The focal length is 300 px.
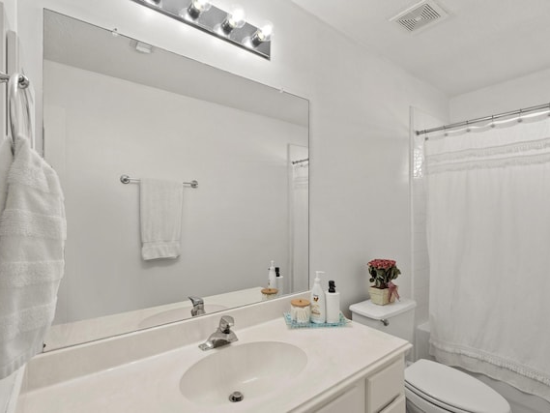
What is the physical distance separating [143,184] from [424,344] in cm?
222

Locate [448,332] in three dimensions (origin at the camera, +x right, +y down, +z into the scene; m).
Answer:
(1.20, 0.86, 2.08)

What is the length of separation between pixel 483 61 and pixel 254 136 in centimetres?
184

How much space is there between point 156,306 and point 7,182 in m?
0.86

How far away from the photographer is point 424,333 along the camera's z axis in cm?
223

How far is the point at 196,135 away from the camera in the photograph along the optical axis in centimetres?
125

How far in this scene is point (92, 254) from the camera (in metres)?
1.02

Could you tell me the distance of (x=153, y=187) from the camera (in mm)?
1144

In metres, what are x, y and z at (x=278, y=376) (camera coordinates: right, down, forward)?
(0.01, 0.62, 1.11)

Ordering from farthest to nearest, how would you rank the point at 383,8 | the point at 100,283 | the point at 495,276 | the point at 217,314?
the point at 495,276, the point at 383,8, the point at 217,314, the point at 100,283

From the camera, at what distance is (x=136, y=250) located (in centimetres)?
111

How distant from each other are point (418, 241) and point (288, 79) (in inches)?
62.5

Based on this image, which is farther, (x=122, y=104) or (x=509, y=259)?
(x=509, y=259)

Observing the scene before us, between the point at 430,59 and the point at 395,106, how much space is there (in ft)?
1.25

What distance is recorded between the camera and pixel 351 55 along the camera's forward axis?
1856mm

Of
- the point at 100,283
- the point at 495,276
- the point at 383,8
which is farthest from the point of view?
the point at 495,276

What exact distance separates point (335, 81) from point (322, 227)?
0.85m

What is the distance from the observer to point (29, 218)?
397 mm

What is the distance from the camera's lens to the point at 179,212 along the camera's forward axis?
1213 mm

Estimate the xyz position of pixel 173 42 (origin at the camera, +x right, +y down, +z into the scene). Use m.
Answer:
(-0.39, -0.64, 1.17)

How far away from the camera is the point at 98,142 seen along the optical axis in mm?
1034

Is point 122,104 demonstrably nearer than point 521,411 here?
Yes

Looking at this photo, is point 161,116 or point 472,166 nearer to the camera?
point 161,116
